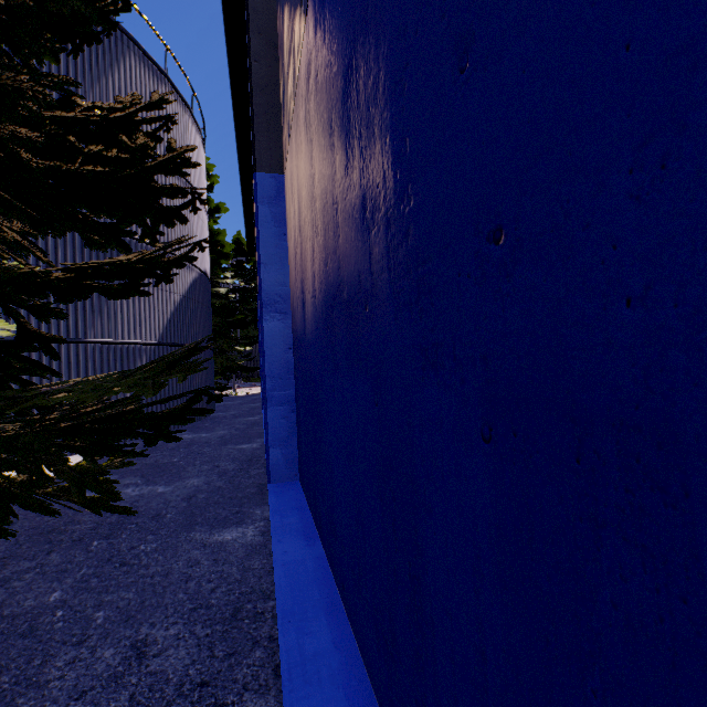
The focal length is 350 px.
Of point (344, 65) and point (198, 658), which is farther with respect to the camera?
point (198, 658)

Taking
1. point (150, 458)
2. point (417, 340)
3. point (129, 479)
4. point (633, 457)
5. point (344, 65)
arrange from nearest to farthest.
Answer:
1. point (633, 457)
2. point (417, 340)
3. point (344, 65)
4. point (129, 479)
5. point (150, 458)

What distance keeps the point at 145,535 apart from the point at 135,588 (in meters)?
1.14

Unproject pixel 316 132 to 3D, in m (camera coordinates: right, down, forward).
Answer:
(-0.31, -1.85, 2.95)

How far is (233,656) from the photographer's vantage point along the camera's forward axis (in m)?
2.37

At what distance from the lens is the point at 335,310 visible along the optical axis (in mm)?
2549

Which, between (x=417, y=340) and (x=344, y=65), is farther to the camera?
(x=344, y=65)

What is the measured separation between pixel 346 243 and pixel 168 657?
299cm

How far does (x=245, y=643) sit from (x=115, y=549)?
234cm

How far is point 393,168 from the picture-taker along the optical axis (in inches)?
55.0

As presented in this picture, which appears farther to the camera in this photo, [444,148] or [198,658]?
[198,658]

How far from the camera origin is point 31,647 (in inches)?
99.9

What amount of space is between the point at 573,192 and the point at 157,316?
1243cm

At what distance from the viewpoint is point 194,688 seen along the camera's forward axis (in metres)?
2.15

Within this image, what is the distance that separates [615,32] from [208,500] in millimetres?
5908

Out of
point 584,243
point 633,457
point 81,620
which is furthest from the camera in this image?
point 81,620

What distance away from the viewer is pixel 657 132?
0.49 meters

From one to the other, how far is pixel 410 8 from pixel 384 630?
261 cm

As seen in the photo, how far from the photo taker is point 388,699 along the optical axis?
69.3 inches

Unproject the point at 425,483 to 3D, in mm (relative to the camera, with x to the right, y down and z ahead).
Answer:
(254, 456, 1243)

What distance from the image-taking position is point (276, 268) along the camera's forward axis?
577 centimetres

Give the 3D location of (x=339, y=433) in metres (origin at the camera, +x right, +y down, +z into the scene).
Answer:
(-0.10, 0.59, 2.59)

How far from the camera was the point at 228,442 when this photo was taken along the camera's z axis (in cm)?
914
